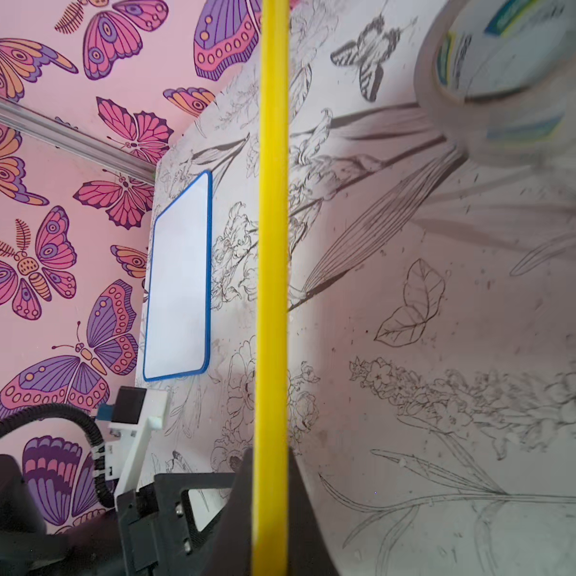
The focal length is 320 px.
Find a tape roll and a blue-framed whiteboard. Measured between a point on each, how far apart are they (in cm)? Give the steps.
Tape roll: pixel (531, 70), depth ≈ 20.5 cm
Blue-framed whiteboard: pixel (176, 346), depth ≈ 50.5 cm
Offset across the image ≈ 37.8 cm
Depth offset = 50.5 - 20.5 = 30.0 cm
Total distance = √(offset across the image² + depth offset²) = √(37.8² + 30.0²) = 48.3 cm
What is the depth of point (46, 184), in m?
0.644
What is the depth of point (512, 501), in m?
0.176
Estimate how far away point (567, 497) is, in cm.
16.0
